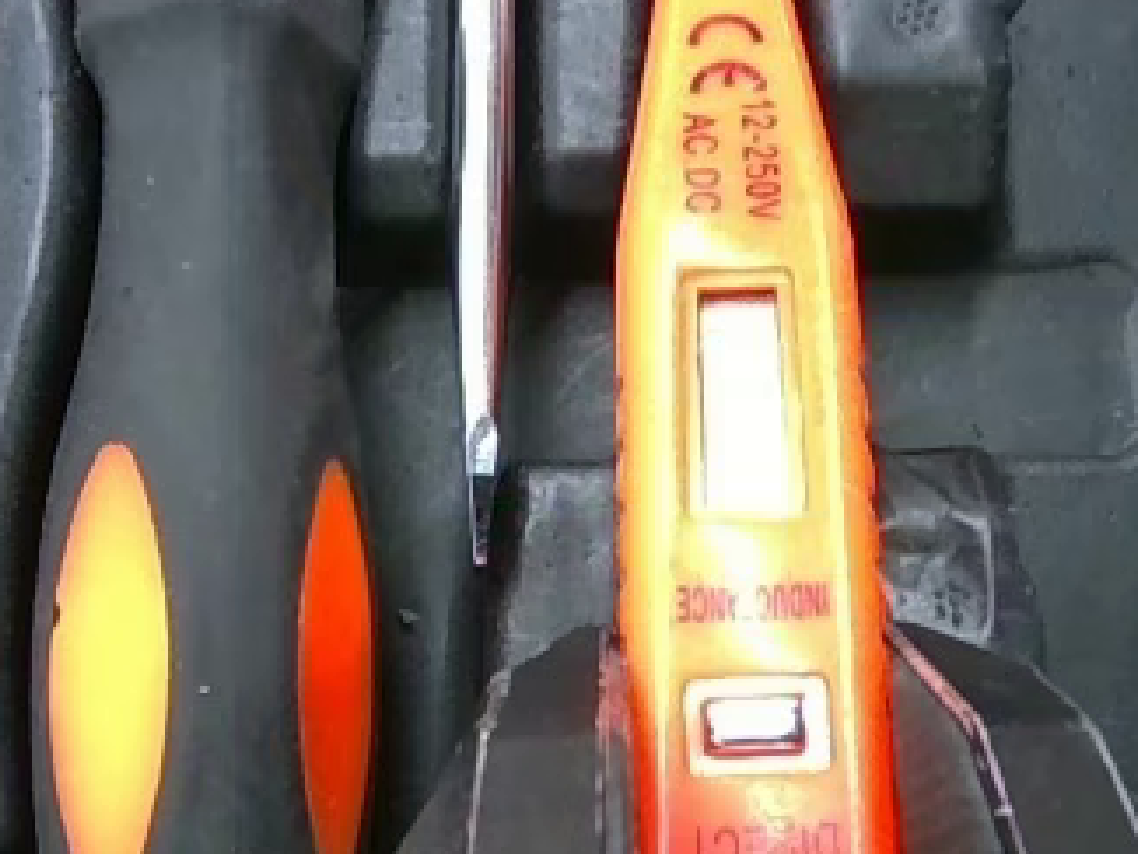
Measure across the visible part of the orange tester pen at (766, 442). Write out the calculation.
Real span ~ 1.8 cm
Opposite edges: (618, 451), (870, 437)
Apparent span = sqrt((870 - 618)**2 + (451 - 437)**2) = 252 px
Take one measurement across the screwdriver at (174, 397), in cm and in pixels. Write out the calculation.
Real span ~ 2.1 cm
Opposite edges: (71, 397), (351, 397)
Apparent span = 351 - 71 = 280 px
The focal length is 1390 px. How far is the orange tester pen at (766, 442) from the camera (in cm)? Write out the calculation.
Depth = focal length * real span / apparent span = 1390 * 1.8 / 252 = 9.9 cm
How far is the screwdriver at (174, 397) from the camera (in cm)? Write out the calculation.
Depth = focal length * real span / apparent span = 1390 * 2.1 / 280 = 10.4 cm
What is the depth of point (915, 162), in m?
0.12
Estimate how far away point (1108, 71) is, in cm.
13.0
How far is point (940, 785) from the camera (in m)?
0.08
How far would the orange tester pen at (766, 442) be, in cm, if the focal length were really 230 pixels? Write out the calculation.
Depth = focal length * real span / apparent span = 230 * 1.8 / 252 = 1.6 cm
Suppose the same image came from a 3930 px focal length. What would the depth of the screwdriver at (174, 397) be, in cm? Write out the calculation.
Depth = focal length * real span / apparent span = 3930 * 2.1 / 280 = 29.5 cm
